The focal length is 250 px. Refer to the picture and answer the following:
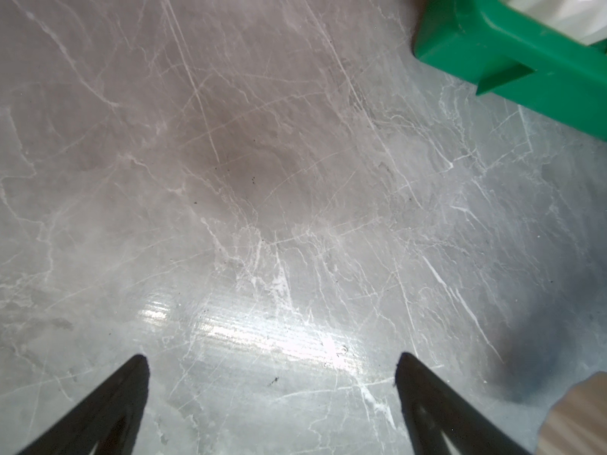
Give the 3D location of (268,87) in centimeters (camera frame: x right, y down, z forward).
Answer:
(-2.4, -8.4, 16.1)

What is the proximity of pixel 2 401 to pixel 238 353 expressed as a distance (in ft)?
0.498

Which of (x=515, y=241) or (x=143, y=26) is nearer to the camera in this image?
(x=143, y=26)

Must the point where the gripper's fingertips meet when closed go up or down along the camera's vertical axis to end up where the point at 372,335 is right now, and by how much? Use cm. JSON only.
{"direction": "down", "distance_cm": 2.9}

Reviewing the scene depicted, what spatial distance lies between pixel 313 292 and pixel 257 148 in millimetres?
102

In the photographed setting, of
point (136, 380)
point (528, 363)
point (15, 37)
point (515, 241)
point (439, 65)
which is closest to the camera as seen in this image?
point (136, 380)

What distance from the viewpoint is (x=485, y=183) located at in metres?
0.212

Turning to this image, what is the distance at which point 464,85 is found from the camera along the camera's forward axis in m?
0.197

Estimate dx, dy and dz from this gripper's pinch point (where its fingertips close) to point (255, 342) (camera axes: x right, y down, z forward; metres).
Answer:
(-0.025, 0.029, 0.086)

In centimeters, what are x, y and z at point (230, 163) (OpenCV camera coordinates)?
(-4.8, -3.9, 16.1)

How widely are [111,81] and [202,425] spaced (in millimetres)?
224

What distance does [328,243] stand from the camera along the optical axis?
18.6 centimetres

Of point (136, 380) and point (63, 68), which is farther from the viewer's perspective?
point (63, 68)

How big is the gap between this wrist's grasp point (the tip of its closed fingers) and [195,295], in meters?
0.095

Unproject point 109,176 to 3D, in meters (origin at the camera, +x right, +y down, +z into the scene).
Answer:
(-0.119, -0.029, 0.143)

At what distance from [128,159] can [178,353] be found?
0.411 ft

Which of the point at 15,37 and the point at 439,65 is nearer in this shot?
the point at 15,37

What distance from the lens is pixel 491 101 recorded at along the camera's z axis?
0.204 metres

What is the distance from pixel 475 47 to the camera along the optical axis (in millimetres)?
154

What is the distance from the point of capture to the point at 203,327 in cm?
17.1

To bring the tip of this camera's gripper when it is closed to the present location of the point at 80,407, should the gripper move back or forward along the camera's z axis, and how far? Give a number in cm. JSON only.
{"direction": "back", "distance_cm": 3.4}

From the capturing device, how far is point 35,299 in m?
0.141

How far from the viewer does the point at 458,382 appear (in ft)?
0.761

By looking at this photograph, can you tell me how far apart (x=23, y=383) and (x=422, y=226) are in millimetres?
290

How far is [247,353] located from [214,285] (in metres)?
0.053

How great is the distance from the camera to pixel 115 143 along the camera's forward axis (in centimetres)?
14.2

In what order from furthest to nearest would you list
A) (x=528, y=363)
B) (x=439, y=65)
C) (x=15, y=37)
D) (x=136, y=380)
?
(x=528, y=363), (x=439, y=65), (x=15, y=37), (x=136, y=380)
